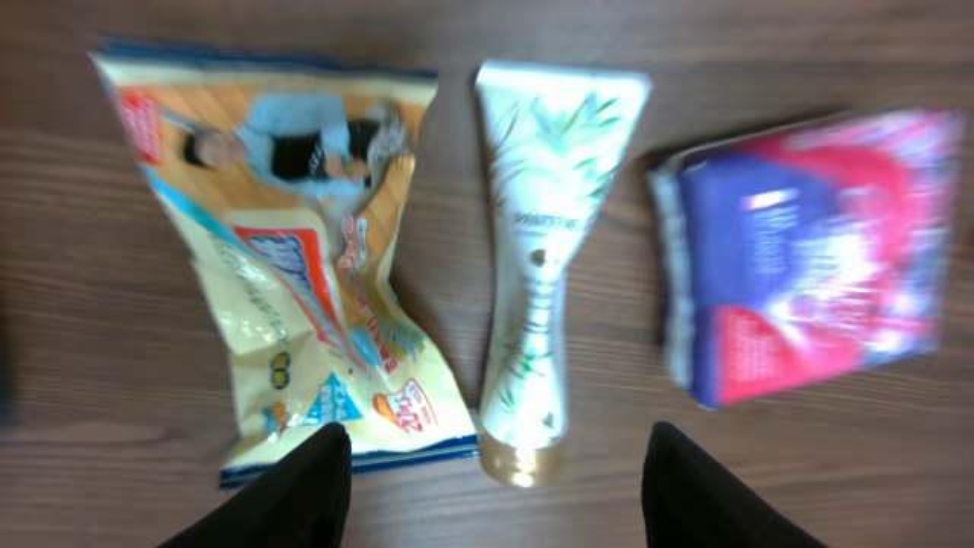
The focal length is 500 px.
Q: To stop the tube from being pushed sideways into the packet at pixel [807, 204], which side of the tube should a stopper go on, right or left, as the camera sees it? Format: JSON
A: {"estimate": "right"}
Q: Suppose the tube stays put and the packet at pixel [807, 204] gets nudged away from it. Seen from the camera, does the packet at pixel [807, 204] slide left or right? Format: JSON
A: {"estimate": "right"}
